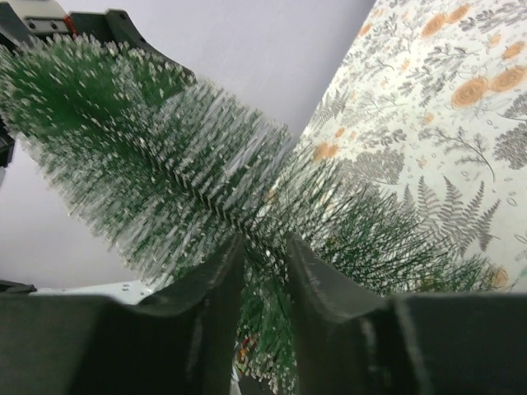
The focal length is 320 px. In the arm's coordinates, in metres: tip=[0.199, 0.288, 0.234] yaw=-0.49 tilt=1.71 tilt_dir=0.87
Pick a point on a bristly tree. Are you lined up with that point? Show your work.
Bristly tree: pixel (154, 155)
Going straight down, the gripper lands at: (522, 372)
Offset right in the image ≈ -0.011 m
Offset up in the image ≈ 0.040 m
Image right, in the arm's axes = (cos(yaw), sin(yaw)) = (cos(-0.49), sin(-0.49)) = (0.882, -0.471)
Image up, in the arm's axes = (-sin(yaw), cos(yaw)) = (0.471, 0.882)
Move = offset right × image right + offset up × image up = -0.011 × (0.882, -0.471) + 0.040 × (0.471, 0.882) = (0.009, 0.040) m
New position = tip + move = (0.199, 0.288) + (0.009, 0.040) = (0.208, 0.328) m
Distance to move = √(0.009² + 0.040²) = 0.041 m
Lined up (within 0.02 m)? 0.041 ≥ 0.02, so no
